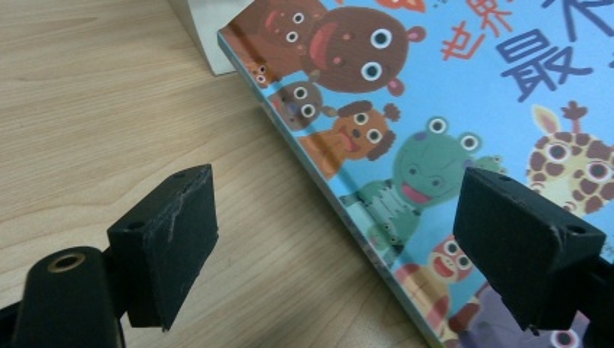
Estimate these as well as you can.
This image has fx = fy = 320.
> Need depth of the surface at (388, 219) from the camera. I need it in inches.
5.5 in from the camera.
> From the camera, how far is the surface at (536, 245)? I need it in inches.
Maybe 2.4 in.
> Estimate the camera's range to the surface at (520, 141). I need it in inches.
5.5 in or so.
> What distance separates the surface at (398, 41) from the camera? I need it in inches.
The depth is 6.2 in.
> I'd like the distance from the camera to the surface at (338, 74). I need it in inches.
Around 6.3 in.
